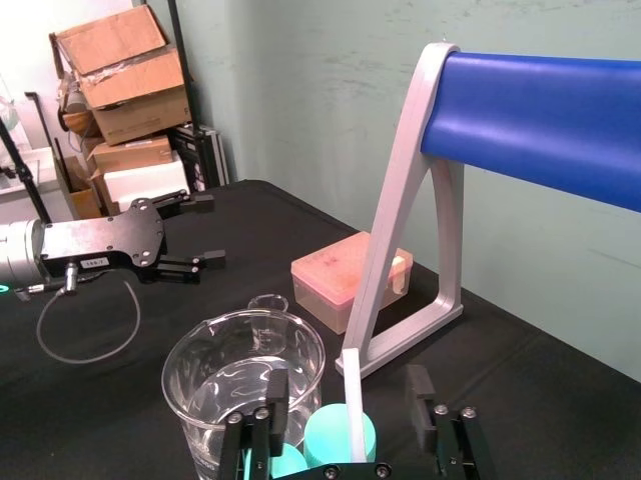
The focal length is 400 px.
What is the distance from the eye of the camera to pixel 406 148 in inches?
11.34

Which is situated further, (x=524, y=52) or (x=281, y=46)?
(x=281, y=46)

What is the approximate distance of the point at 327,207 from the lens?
3.948ft

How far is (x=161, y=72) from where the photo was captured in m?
1.561

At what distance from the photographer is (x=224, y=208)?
27.88 inches

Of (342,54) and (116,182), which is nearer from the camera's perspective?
(342,54)

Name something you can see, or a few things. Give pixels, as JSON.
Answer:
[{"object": "rod", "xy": [353, 401]}]

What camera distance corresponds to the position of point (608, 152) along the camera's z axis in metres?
0.201

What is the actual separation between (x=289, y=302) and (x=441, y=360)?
0.598 ft

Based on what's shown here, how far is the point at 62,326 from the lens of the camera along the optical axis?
44.5cm

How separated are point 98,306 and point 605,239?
2.311ft

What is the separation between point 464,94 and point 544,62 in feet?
0.163

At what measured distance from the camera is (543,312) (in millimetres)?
712

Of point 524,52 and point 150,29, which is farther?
point 150,29

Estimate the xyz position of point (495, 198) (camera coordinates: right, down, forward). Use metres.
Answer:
(0.310, -0.087, 0.714)

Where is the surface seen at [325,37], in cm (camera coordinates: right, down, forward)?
(0.2, -50.5, 94.6)

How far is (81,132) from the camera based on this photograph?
1863 mm

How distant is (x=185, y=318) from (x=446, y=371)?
0.286 meters
